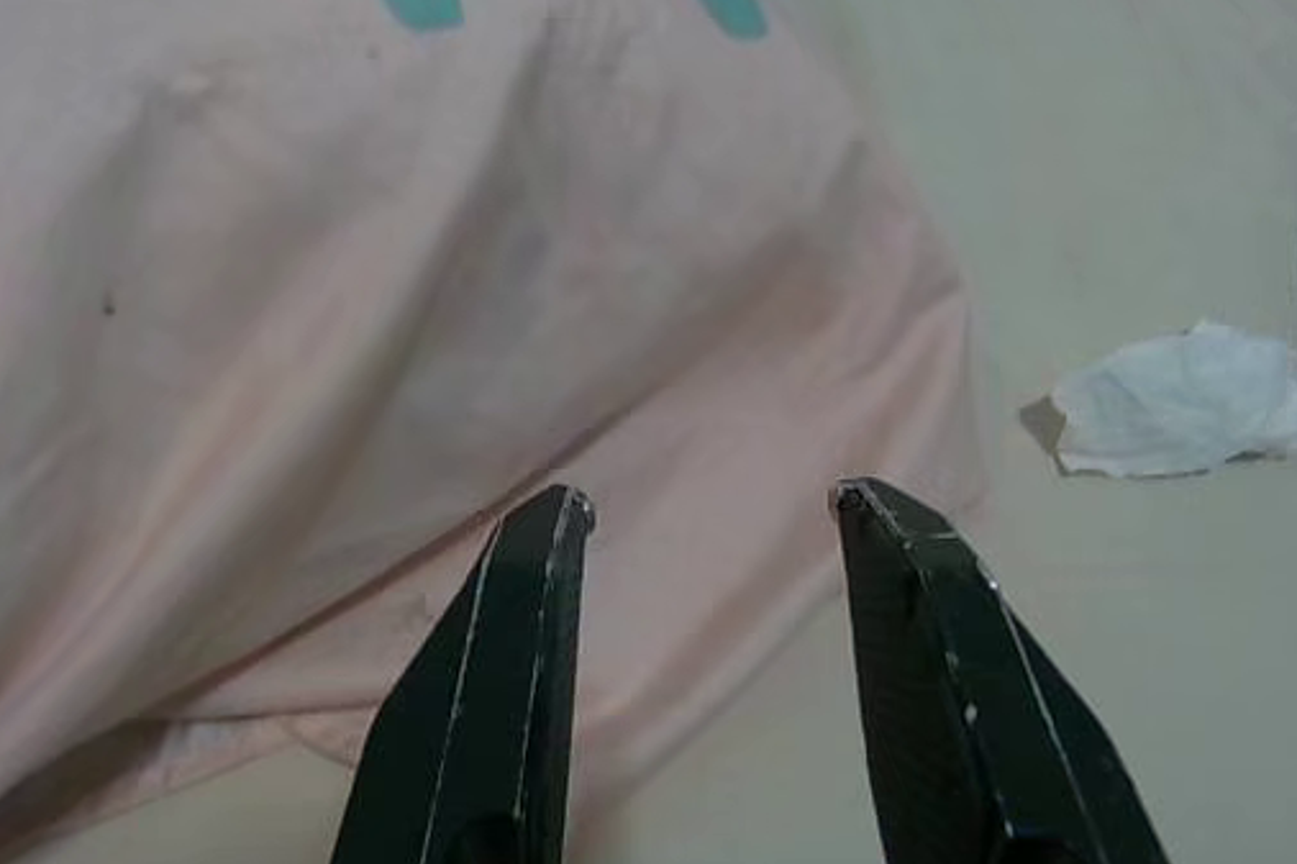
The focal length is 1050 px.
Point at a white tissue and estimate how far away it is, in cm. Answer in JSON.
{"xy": [1208, 396], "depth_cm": 31.6}
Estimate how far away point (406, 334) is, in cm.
20.5
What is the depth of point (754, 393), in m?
0.284
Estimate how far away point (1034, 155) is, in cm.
40.0
